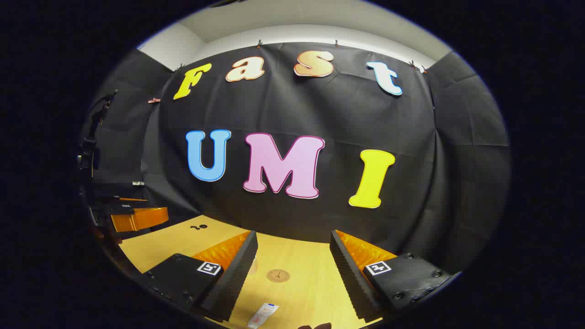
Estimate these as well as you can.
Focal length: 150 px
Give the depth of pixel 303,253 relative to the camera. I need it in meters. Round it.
0.59 meters
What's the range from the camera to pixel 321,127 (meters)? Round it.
0.61 meters
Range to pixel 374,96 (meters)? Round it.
0.55 meters
